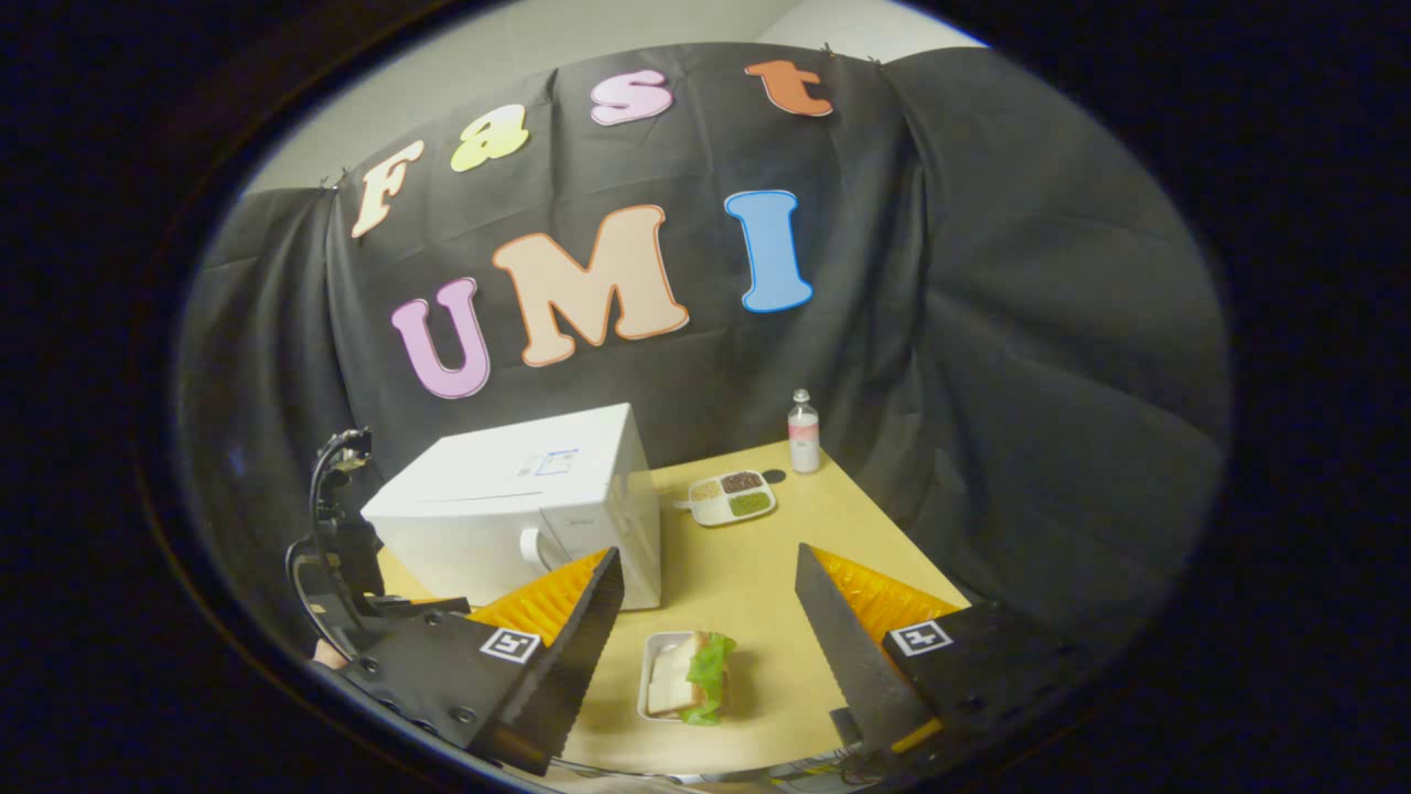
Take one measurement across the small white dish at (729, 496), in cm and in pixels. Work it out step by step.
Real size ≈ 17.8 cm
Opposite edges: (681, 509), (770, 488)
Size in the image = sqrt((770 - 681)^2 + (509 - 488)^2) = 91 px
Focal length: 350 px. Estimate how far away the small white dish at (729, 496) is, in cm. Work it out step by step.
Distance from the camera = focal length * real size / size in the image = 350 * 17.8 / 91 = 68.5 cm
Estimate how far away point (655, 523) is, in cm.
56.6
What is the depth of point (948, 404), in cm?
75.6
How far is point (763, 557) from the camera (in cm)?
50.5
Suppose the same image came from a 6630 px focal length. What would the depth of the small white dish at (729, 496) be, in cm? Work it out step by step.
Distance from the camera = focal length * real size / size in the image = 6630 * 17.8 / 91 = 1296.9 cm
